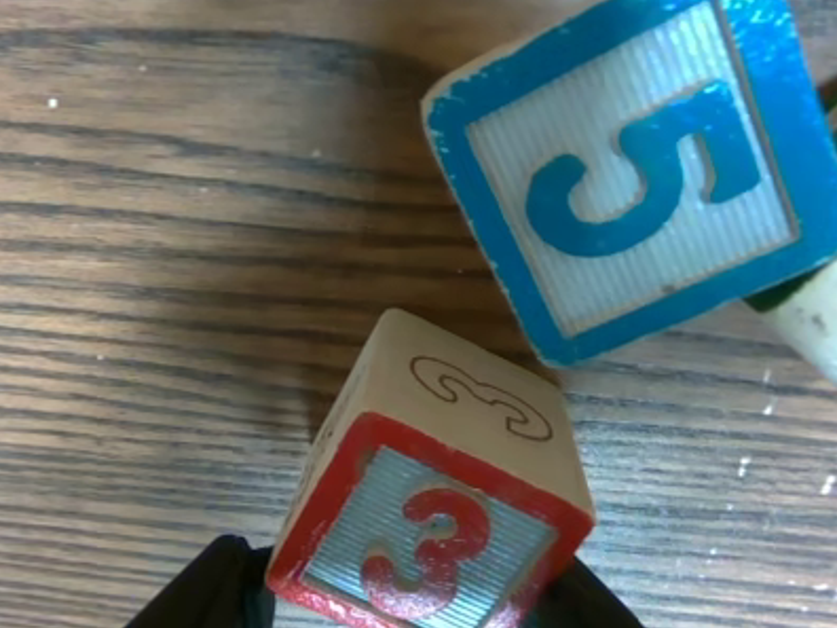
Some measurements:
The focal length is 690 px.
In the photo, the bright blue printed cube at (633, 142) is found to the right of the gripper.
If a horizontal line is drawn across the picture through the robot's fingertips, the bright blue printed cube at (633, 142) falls above it.
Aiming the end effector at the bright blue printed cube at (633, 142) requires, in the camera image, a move up.
